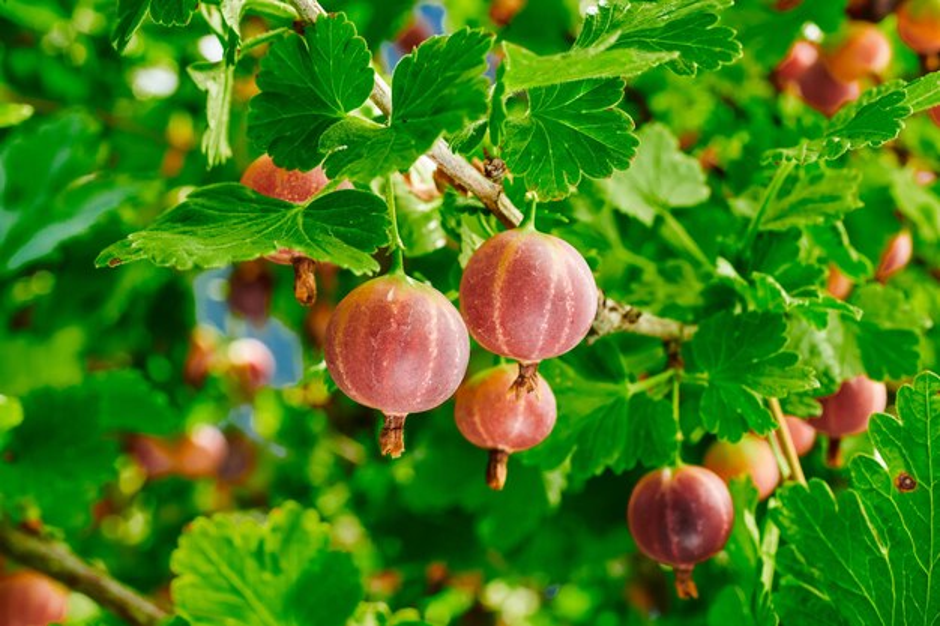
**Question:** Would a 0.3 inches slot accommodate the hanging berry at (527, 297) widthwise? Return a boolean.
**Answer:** False

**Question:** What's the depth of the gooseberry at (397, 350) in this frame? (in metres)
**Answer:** Close to 0.195 metres.

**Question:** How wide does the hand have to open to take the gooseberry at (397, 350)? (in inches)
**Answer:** I'd put it at 0.8 inches.

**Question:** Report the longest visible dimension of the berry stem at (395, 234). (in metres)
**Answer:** 0.014 metres or so.

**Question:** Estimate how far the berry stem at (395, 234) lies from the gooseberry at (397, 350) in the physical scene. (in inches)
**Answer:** I get 0.7 inches.

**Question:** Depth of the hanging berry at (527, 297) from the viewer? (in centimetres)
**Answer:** Maybe 19.7 centimetres.

